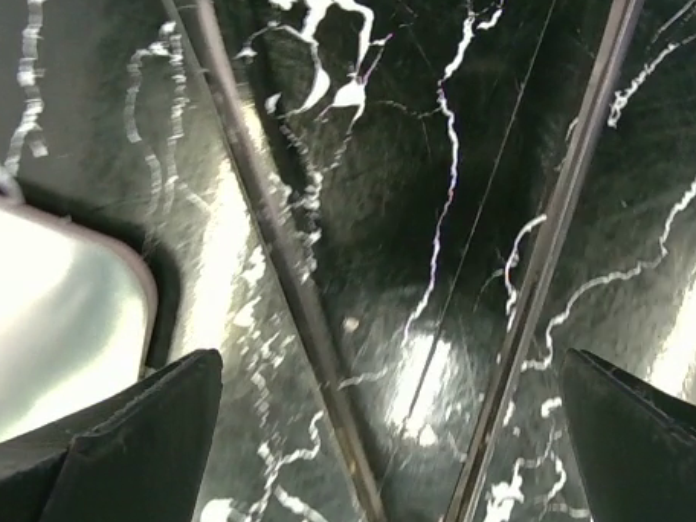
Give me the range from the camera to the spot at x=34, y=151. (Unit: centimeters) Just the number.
20.7
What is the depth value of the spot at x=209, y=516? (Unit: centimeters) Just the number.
23.3
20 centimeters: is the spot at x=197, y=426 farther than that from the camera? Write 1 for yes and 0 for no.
0
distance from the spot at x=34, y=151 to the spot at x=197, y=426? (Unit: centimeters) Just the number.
12.4
